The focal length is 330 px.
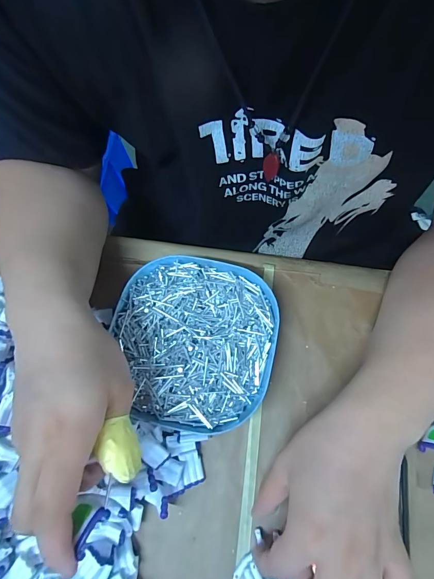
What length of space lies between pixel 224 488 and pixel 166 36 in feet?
1.069

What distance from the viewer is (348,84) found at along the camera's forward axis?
0.191 meters

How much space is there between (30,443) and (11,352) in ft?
0.404

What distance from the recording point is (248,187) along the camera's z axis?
308mm

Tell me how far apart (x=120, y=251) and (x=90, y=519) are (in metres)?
0.233

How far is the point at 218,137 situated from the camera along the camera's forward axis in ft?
0.856

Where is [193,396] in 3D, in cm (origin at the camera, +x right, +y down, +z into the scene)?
(-1.8, 8.8, 27.6)

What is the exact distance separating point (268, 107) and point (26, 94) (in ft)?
0.601

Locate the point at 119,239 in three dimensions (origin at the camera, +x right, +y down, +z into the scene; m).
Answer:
(-0.103, -0.054, 0.357)

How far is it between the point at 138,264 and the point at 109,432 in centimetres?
17.1

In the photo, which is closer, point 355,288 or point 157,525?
point 157,525

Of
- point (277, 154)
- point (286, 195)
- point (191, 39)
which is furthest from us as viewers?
point (286, 195)

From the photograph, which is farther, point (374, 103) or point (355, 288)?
point (355, 288)

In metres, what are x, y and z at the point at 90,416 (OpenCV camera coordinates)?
(-0.075, 0.076, 0.207)

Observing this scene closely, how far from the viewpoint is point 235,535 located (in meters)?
0.266

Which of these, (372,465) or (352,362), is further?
(352,362)

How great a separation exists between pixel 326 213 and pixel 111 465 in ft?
0.933

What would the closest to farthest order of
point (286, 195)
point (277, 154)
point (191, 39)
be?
1. point (191, 39)
2. point (277, 154)
3. point (286, 195)

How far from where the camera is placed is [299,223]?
0.340 meters

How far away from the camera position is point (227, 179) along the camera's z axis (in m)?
0.296

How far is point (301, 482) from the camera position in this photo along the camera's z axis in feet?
0.694

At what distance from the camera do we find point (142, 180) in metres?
0.471

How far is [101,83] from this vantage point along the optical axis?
0.773 feet
